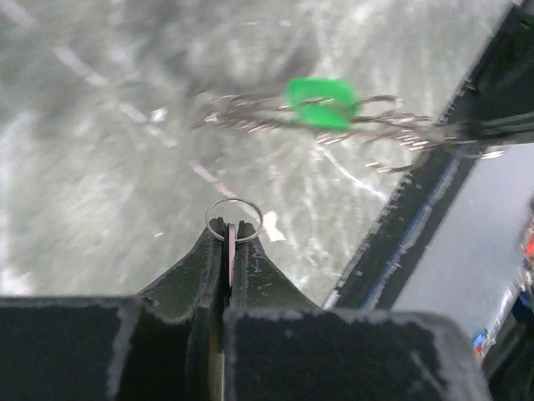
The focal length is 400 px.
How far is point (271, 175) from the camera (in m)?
0.303
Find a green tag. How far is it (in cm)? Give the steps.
Location: (329, 115)
Opposite edges: (321, 127), (324, 79)
Apparent size = √((324 - 321)² + (127 - 79)²) = 48 px
Real size ≈ 2.3 cm
Distance from the camera = focal length · real size / apparent size = 400 · 2.3 / 48 = 19.2 cm
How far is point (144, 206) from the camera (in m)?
0.246
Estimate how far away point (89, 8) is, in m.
0.198
